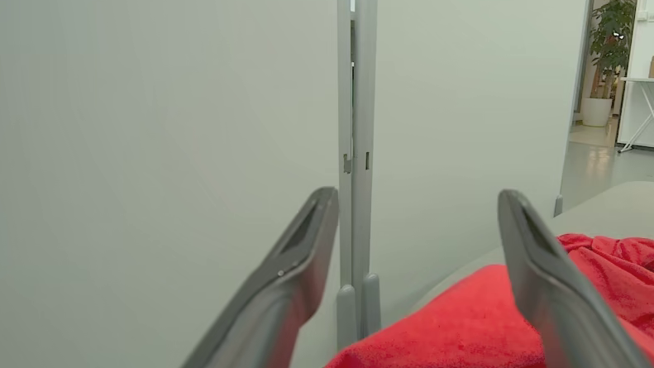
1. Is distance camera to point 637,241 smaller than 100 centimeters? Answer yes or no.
Yes
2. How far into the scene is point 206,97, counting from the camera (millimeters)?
581 millimeters
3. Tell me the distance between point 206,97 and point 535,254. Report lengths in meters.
0.559 meters
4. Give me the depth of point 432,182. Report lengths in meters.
0.914 meters
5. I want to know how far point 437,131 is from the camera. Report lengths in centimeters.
88.7 centimeters
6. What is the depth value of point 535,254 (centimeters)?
7.7 centimeters
